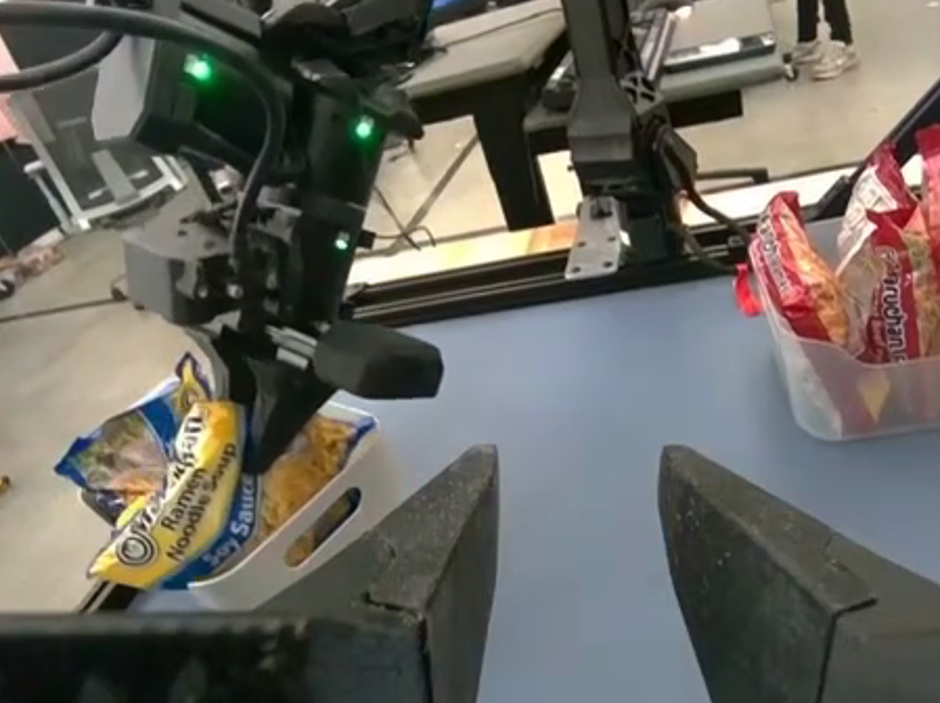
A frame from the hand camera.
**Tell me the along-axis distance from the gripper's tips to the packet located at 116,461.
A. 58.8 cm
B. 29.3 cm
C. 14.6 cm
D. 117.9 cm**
B

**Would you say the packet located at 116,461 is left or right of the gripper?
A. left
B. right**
A

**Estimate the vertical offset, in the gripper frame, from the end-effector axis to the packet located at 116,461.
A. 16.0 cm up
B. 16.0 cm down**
B

